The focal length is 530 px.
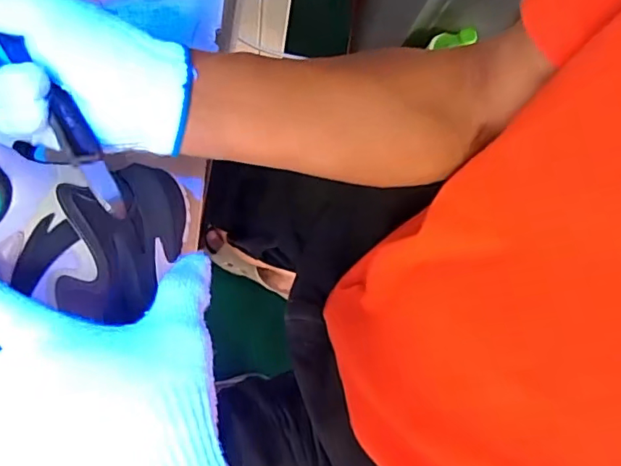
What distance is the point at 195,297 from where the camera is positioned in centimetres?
30.1

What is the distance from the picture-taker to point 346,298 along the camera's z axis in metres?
0.51

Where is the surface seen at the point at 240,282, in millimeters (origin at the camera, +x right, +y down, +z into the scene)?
(-152, 102, 1126)

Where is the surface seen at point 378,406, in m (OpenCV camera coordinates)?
(0.050, 0.133, 0.440)

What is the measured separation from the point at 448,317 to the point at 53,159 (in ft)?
0.92

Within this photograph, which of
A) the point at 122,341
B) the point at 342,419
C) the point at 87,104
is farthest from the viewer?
the point at 342,419

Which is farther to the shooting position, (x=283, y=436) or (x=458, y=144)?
(x=283, y=436)

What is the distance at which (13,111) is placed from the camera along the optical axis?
11.15 inches

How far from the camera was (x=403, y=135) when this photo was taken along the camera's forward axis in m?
0.36

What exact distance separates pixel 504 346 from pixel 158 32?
0.35m

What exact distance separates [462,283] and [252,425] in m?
0.27

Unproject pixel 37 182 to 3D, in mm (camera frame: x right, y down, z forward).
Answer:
(-166, -30, 303)

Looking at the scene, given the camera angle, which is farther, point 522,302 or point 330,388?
point 330,388

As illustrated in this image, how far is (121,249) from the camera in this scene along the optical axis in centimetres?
31.2

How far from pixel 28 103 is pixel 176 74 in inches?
3.39

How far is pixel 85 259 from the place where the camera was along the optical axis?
0.30 meters

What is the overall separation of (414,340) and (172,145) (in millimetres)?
223

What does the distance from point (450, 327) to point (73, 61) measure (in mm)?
289

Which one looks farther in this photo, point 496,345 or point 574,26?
point 496,345

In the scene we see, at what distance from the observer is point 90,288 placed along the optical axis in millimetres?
298

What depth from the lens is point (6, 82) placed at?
0.27 metres

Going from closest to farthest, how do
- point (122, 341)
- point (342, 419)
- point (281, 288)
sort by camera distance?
point (122, 341) → point (342, 419) → point (281, 288)

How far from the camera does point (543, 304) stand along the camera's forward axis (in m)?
0.30
